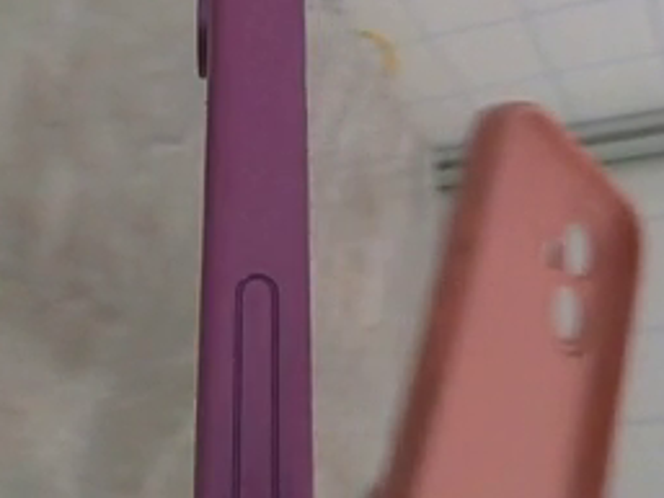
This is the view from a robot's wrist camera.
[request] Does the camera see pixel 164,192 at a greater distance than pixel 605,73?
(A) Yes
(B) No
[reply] (B)
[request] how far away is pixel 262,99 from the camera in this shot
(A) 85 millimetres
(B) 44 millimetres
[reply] (A)
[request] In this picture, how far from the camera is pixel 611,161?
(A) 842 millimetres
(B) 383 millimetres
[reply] (A)
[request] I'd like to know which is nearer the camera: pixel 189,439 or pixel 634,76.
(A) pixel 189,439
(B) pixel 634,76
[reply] (A)
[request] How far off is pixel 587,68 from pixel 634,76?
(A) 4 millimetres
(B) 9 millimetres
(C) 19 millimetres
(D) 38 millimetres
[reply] (D)
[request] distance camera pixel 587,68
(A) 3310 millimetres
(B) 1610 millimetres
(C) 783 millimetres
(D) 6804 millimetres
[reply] (C)
